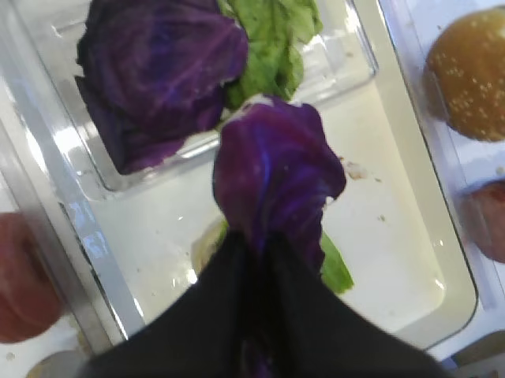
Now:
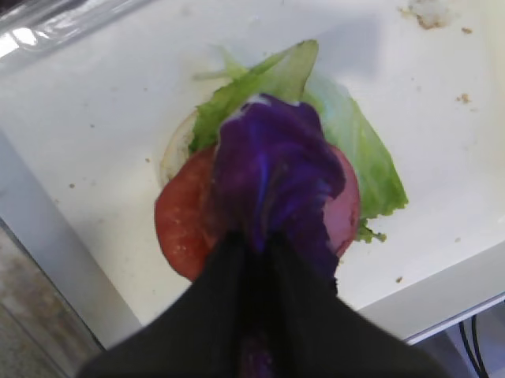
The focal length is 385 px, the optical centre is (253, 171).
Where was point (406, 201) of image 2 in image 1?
[353, 284]
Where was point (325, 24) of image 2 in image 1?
hidden
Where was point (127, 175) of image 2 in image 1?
[176, 260]
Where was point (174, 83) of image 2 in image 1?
[210, 205]
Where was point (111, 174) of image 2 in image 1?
[166, 259]
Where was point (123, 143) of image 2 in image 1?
[176, 240]
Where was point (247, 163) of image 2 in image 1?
moved
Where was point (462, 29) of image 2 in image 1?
[375, 179]
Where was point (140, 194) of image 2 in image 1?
[182, 273]
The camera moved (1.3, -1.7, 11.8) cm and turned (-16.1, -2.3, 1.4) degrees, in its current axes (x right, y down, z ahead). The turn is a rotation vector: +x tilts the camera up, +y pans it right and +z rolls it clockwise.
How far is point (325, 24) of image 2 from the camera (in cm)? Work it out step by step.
In image 1: hidden, so can't triangulate
Depth: about 17.1 cm
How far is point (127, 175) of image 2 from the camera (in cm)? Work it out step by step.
In image 1: (176, 260)
Lens distortion: small
Without the rotation = (176, 260) rotated by (16.1, 2.3, -1.4) degrees = (195, 152)
Disparity in x = 195 - 127 = 68 px
Pixels from centre = 195 - 253 = -58 px
Depth = (focal length * move right - pixels from centre * move ahead) / disparity = (385 * 1.3 - (-58) * 11.8) / 68 = (500.5 - (-684.4)) / 68 = 1184.9 / 68 = 17.4 cm
